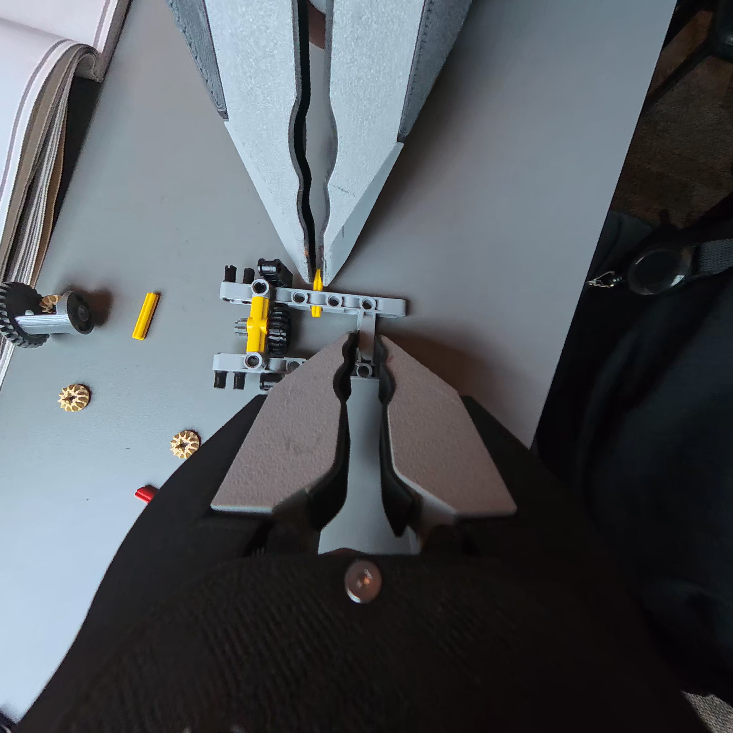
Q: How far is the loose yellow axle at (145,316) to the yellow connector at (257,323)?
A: roughly 6.4cm
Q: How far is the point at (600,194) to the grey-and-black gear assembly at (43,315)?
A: roughly 27.4cm
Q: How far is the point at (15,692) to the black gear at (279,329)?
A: roughly 19.9cm
